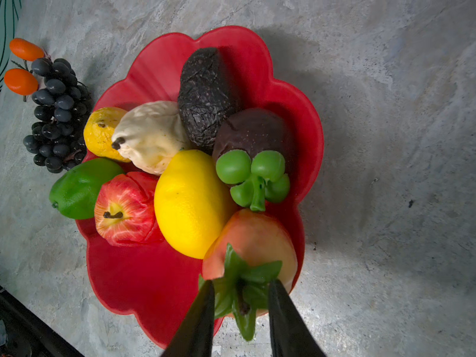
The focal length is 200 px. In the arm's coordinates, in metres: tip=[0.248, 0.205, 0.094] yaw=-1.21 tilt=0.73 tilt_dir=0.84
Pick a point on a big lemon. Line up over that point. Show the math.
Big lemon: pixel (191, 204)
Where the gripper would land: (238, 290)
Gap right in the image ≈ -0.052 m
Gap up in the image ≈ 0.040 m
Image right, in the arm's axes = (cos(yaw), sin(yaw)) = (cos(-1.21), sin(-1.21)) = (0.353, -0.936)
Image up, in the arm's axes = (-sin(yaw), cos(yaw)) = (0.936, 0.353)
Move = gap right × image right + gap up × image up = -0.052 × (0.353, -0.936) + 0.040 × (0.936, 0.353) = (0.019, 0.063) m
New position = tip + move = (0.248, 0.205) + (0.019, 0.063) = (0.267, 0.268) m
Length of the move = √(0.019² + 0.063²) = 0.066 m
Lined up before moving (within 0.02 m)? 0.066 ≥ 0.02, so no
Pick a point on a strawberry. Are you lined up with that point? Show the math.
Strawberry: pixel (253, 237)
Where the gripper would land: (238, 290)
Gap right in the image ≈ 0.004 m
Gap up in the image ≈ 0.022 m
Image right, in the arm's axes = (cos(yaw), sin(yaw)) = (cos(-1.21), sin(-1.21)) = (0.353, -0.936)
Image up, in the arm's axes = (-sin(yaw), cos(yaw)) = (0.936, 0.353)
Move = gap right × image right + gap up × image up = 0.004 × (0.353, -0.936) + 0.022 × (0.936, 0.353) = (0.022, 0.004) m
New position = tip + move = (0.248, 0.205) + (0.022, 0.004) = (0.270, 0.209) m
Length of the move = √(0.022² + 0.004²) = 0.022 m
Lined up (within 0.02 m)? 0.022 ≥ 0.02, so no
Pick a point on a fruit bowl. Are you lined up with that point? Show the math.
Fruit bowl: pixel (138, 278)
Where the gripper would land: (238, 290)
Gap right in the image ≈ -0.131 m
Gap up in the image ≈ -0.025 m (as if seen from straight overhead; perspective puts the point's pixel above the landing spot)
Image right, in the arm's axes = (cos(yaw), sin(yaw)) = (cos(-1.21), sin(-1.21)) = (0.353, -0.936)
Image up, in the arm's axes = (-sin(yaw), cos(yaw)) = (0.936, 0.353)
Move = gap right × image right + gap up × image up = -0.131 × (0.353, -0.936) + (-0.025) × (0.936, 0.353) = (-0.070, 0.114) m
New position = tip + move = (0.248, 0.205) + (-0.070, 0.114) = (0.178, 0.319) m
Length of the move = √((-0.070)² + 0.114²) = 0.134 m
Lined up (within 0.02 m)? 0.134 ≥ 0.02, so no
